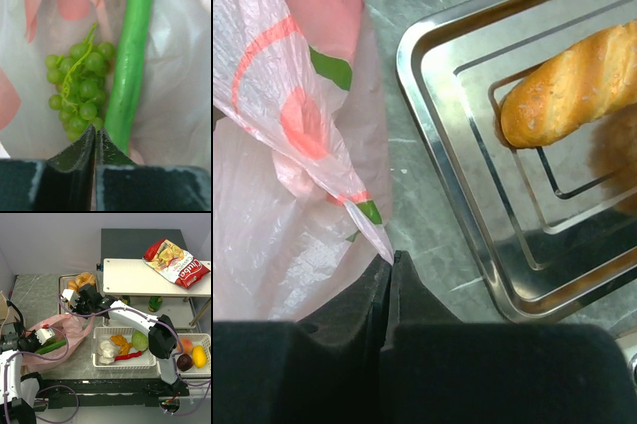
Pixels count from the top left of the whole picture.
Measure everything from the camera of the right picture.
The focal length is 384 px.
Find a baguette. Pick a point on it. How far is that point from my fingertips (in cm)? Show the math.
Where the fingertips would meet: pixel (393, 258), depth ~ 14.9 cm
Baguette: pixel (618, 66), depth ~ 28.5 cm
Forward = object depth - fingertip depth = 28.5 - 14.9 = 13.6 cm
Right of the fingertips ~ 16.4 cm
Down from the fingertips ~ -12.6 cm
Straight-line distance = sqrt(forward**2 + right**2 + down**2) = sqrt(13.6**2 + 16.4**2 + (-12.6)**2) = 24.8 cm
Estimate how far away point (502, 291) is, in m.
0.310
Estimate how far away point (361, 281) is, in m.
0.107
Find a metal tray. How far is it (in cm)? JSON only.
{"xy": [469, 185], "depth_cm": 30.5}
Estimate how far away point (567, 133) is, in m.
0.295
